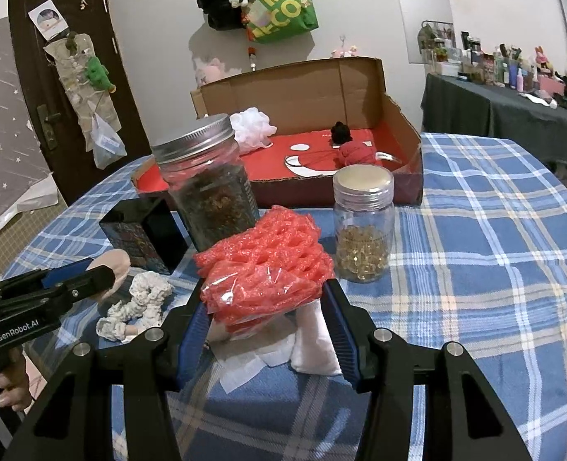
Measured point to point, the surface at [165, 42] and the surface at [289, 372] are 173.6 cm apart.
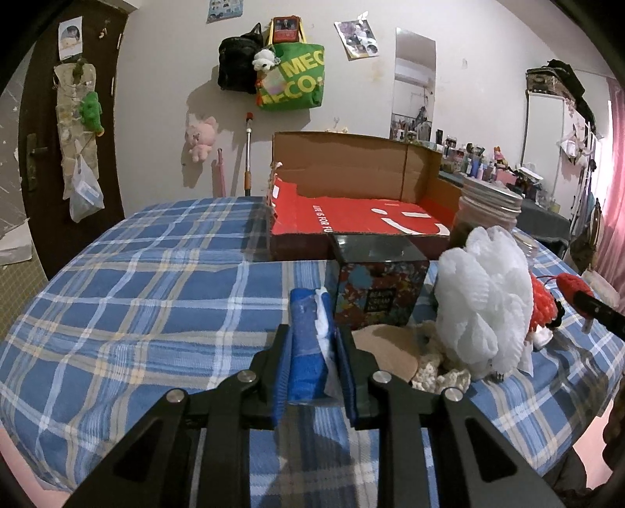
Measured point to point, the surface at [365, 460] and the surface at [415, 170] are 53.6 cm apart.
